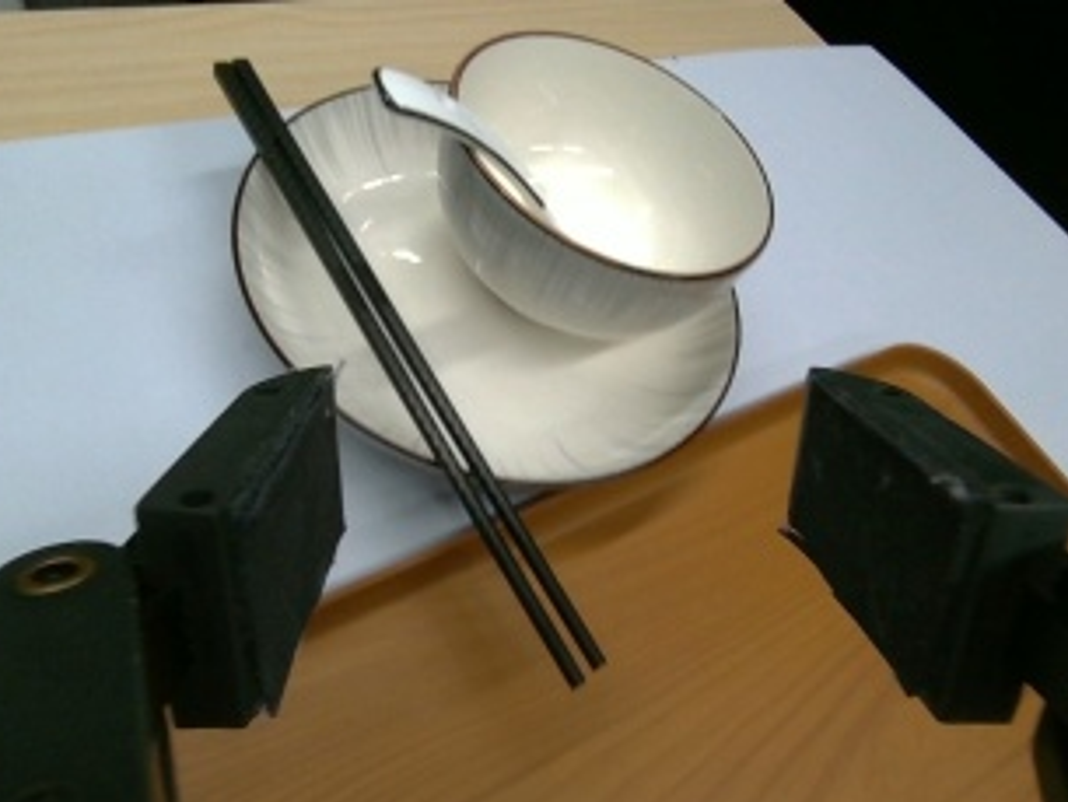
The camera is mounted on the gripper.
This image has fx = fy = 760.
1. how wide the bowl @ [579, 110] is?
Around 10.6 centimetres, I'd say.
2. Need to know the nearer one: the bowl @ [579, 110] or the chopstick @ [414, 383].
The nearer one is the chopstick.
